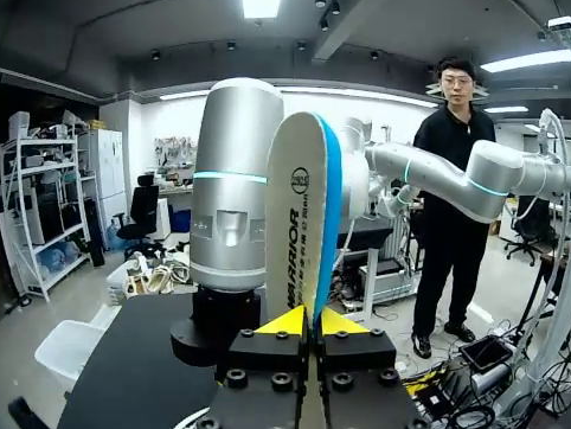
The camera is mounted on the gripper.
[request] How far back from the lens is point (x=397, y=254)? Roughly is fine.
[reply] 197 cm
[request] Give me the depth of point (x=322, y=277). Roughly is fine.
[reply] 10 cm
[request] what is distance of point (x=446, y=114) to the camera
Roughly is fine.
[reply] 93 cm
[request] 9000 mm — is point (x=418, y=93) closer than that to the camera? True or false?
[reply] True
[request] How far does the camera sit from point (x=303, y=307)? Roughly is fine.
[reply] 11 cm
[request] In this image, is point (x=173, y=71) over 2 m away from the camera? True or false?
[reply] True
